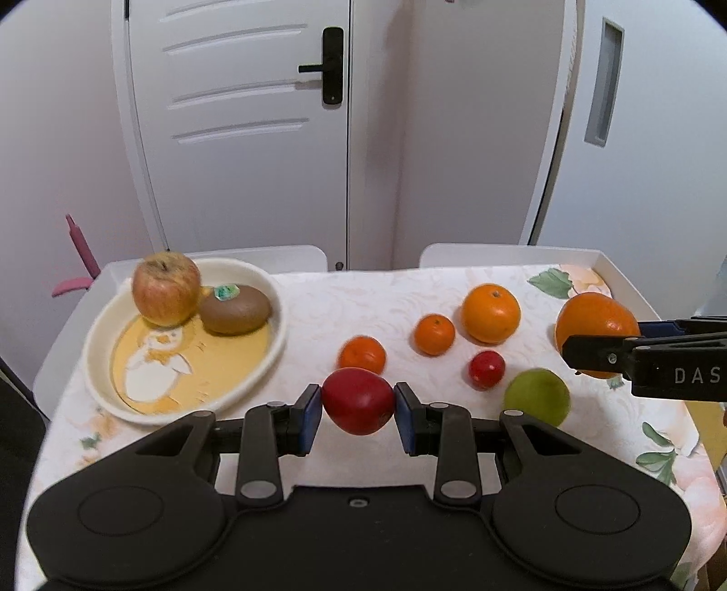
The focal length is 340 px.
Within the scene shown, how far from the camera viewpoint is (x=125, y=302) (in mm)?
291

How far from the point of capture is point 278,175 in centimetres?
111.6

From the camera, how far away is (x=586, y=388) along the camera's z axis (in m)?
0.26

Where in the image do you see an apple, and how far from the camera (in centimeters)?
(166, 289), 26.0 centimeters

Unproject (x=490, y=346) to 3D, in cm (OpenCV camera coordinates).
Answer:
(12.5, 2.9, 30.4)

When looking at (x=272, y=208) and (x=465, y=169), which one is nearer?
(x=465, y=169)

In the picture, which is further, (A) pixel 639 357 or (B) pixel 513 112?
(B) pixel 513 112

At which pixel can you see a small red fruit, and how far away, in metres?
(486, 369), 0.255 metres

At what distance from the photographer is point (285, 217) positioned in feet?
4.05

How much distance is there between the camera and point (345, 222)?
1.28 metres

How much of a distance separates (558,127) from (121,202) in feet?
4.23

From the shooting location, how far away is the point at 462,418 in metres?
0.10

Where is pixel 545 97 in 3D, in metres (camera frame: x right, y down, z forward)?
(0.243, -0.285, 0.323)

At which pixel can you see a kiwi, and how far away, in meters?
[236,309], 0.275 meters

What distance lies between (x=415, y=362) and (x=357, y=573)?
0.825ft

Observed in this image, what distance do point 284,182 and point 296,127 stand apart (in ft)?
0.69

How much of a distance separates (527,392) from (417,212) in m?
0.87

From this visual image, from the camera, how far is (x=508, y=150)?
1.467ft

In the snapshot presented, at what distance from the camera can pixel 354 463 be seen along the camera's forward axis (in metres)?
0.22

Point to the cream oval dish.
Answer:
(273, 346)
